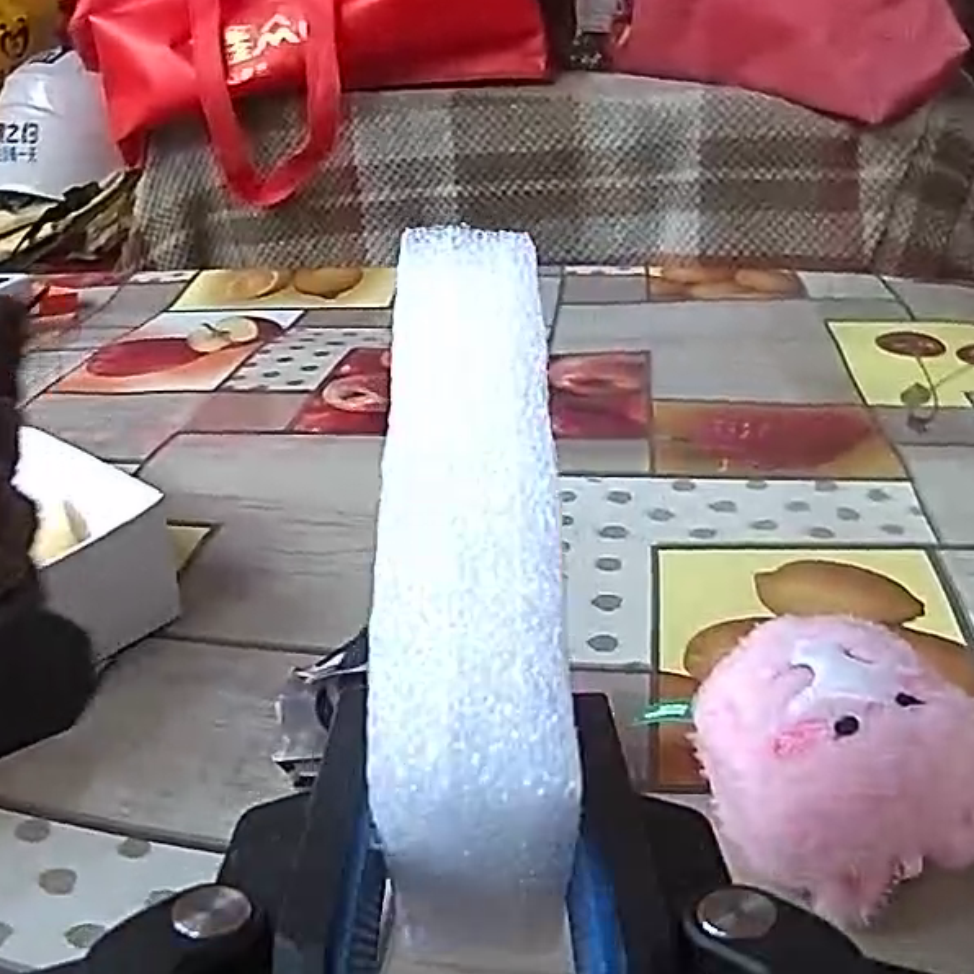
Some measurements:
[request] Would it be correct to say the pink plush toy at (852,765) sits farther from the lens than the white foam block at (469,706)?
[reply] yes
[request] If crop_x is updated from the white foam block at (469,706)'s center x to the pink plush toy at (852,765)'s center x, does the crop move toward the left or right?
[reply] right
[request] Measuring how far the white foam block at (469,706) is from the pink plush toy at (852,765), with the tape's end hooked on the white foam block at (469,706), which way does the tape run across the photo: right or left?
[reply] right
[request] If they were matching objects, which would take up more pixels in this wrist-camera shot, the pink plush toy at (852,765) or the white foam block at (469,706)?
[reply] the white foam block
